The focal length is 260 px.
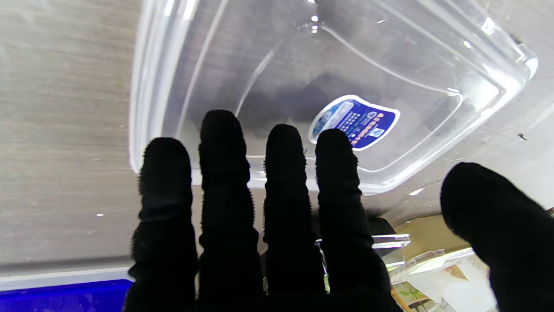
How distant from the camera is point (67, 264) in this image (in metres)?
0.20

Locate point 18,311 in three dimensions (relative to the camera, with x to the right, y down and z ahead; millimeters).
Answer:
(-191, 114, 185)

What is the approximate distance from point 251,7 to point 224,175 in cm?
6.3

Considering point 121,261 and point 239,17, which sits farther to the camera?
point 121,261

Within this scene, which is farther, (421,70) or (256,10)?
(421,70)

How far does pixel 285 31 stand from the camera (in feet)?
0.34

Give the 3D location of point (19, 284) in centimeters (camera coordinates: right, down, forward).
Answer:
(-19.7, 9.8, 19.3)

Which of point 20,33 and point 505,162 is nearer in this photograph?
point 20,33

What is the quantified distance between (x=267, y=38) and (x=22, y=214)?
168 mm

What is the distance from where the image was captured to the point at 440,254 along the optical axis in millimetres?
345

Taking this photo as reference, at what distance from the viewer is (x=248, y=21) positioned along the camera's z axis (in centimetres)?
9.6

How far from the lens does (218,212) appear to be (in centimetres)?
9.7

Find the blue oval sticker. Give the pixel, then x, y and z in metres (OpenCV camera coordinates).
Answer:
[355,121], at (0.049, -0.021, 0.161)

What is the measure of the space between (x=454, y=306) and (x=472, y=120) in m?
0.67

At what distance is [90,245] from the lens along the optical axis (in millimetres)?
189

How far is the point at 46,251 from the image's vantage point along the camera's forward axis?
179 mm

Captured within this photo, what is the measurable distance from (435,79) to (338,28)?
0.262 ft

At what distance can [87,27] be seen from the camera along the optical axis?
8.3 cm
